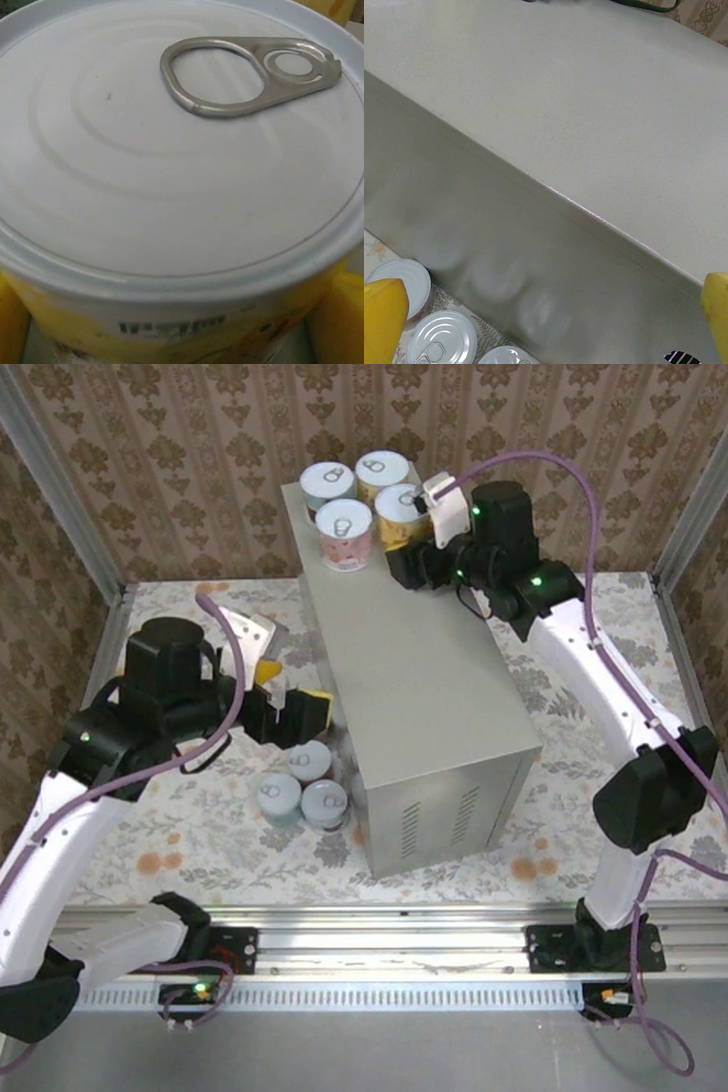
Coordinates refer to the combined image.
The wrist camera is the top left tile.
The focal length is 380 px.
- How far is the yellow can at (169, 134) from the end effector fingertips?
- 0.052 m
